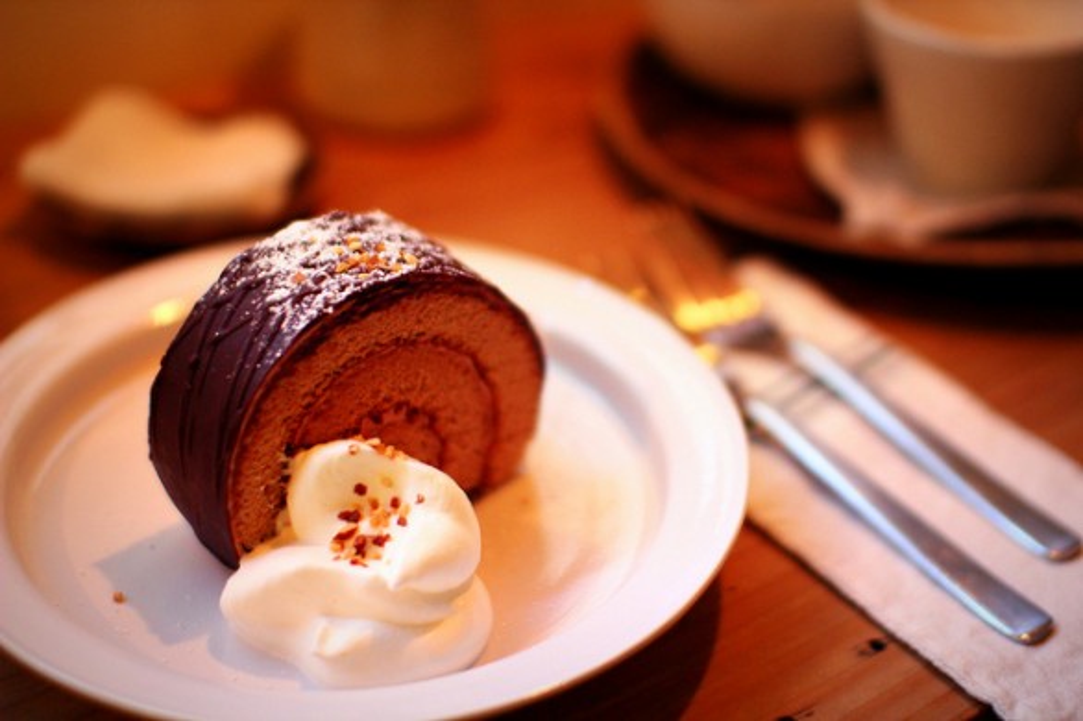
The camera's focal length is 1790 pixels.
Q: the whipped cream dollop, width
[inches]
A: 2.4
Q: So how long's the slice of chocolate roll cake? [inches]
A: 3.6
